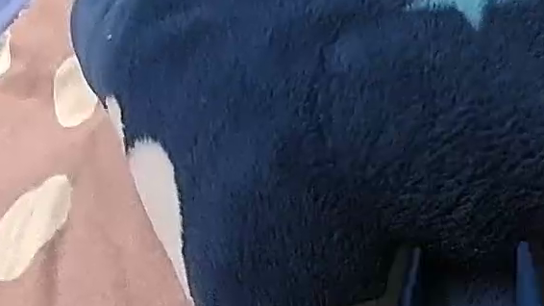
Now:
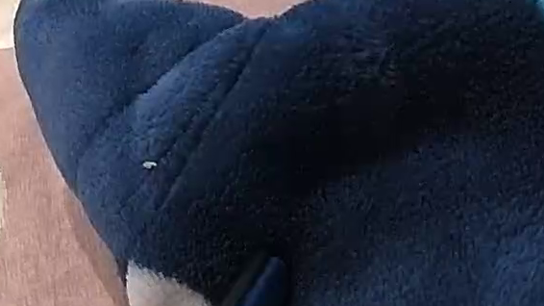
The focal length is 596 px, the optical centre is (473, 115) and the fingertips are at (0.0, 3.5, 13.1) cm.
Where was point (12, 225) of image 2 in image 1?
[77, 202]
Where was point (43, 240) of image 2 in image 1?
[96, 201]
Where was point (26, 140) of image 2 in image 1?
[87, 154]
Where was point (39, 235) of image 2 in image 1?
[93, 200]
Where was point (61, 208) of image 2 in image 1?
[107, 183]
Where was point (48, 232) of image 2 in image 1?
[99, 198]
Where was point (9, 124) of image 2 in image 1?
[75, 152]
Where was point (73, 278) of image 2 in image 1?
[114, 215]
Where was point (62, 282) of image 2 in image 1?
[107, 220]
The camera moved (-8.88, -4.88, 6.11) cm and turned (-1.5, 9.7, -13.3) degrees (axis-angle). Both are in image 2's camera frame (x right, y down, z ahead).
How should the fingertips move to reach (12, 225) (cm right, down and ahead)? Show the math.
Match in image 1: (77, 202)
Lens distortion: too large to triangulate
Depth by eye ≈ 14.7 cm
Right of the camera ≈ -14.9 cm
Down from the camera ≈ 3.5 cm
Offset = (right, down, depth) − fingertips = (-14.9, 3.5, 14.7) − (0.0, 3.5, 13.1) = (-14.9, 0.0, 1.6) cm
Would closing now pinch that exact spot? no
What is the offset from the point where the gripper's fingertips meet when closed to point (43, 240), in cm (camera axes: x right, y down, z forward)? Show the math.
Match in image 1: (96, 201)
Lens distortion: too large to triangulate
Depth by eye ≈ 14.6 cm
Right of the camera ≈ -13.3 cm
Down from the camera ≈ 3.9 cm
Offset = (right, down, depth) − fingertips = (-13.3, 3.9, 14.6) − (0.0, 3.5, 13.1) = (-13.3, 0.4, 1.5) cm
Would closing now pinch that exact spot? no
